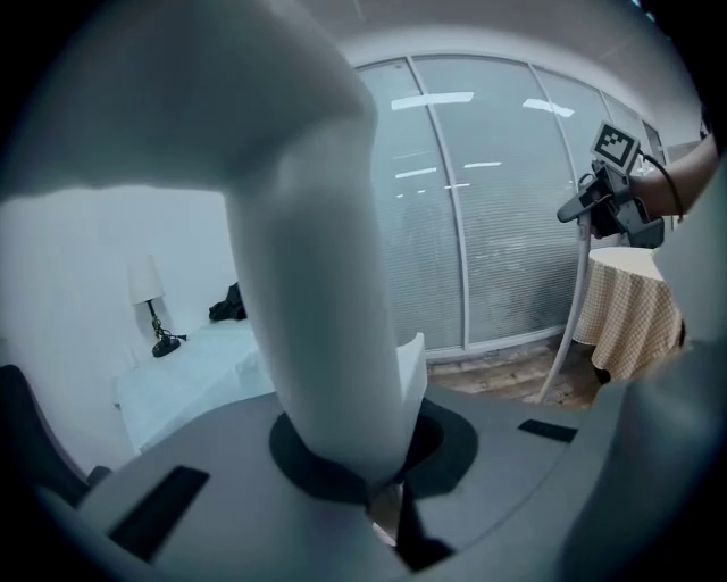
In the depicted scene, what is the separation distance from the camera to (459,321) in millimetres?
1160

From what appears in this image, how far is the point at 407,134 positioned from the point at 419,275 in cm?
94.0

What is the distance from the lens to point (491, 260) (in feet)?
3.256

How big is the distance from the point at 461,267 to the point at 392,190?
0.676 metres

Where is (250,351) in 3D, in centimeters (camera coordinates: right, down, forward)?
(-28.8, 15.6, 36.7)

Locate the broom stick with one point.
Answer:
[568,331]

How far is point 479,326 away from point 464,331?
130mm

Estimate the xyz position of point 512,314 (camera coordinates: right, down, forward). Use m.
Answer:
(1.110, 0.188, 1.057)

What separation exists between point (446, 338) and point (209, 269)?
1.607m

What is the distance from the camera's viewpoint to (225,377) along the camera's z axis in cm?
28.1

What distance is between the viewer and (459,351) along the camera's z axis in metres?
1.201

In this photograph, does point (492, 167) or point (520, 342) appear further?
point (520, 342)

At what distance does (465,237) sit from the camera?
3.242 ft

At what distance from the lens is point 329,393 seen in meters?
0.048

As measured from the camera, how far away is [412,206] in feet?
3.279

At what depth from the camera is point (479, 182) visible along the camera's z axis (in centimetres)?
86.2

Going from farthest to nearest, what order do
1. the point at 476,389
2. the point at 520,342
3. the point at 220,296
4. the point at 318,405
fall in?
the point at 520,342
the point at 476,389
the point at 220,296
the point at 318,405

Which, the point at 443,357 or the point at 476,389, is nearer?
the point at 476,389
